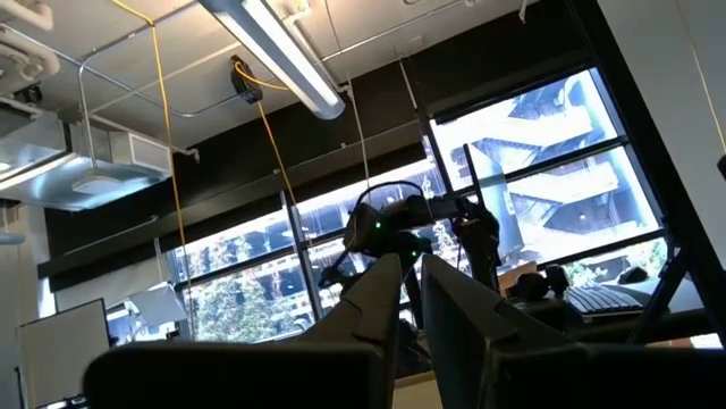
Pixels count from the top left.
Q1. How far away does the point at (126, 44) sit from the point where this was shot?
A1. 2.44 m or so.

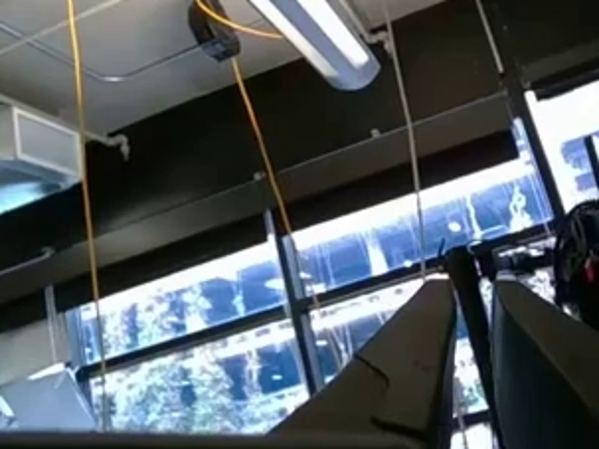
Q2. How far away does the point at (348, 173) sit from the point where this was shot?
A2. 3.31 m or so.

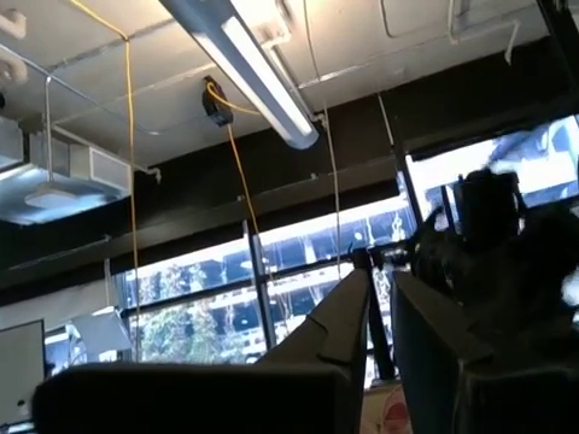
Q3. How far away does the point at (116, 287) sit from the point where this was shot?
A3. 3.74 m or so.

